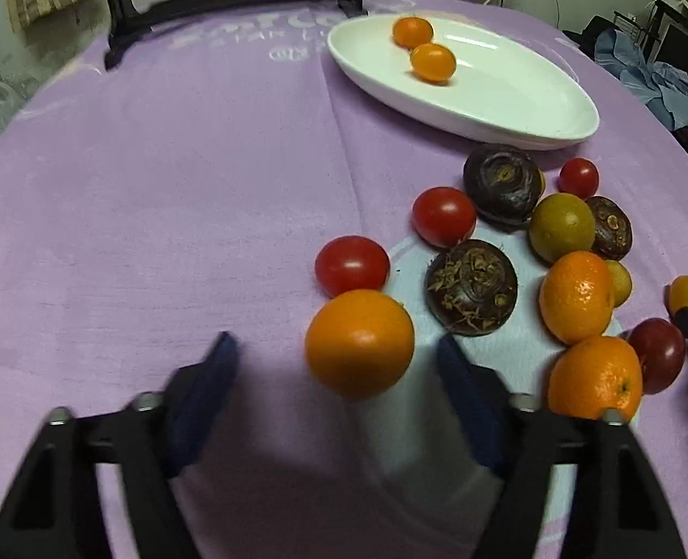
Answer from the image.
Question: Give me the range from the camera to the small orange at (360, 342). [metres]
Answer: 0.102 m

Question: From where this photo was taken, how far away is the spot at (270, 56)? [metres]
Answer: 0.261 m

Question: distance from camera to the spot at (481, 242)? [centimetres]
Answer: 13.8 cm

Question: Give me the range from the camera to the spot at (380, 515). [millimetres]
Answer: 98 mm

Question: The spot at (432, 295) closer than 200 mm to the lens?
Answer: yes

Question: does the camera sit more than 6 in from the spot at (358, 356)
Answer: no

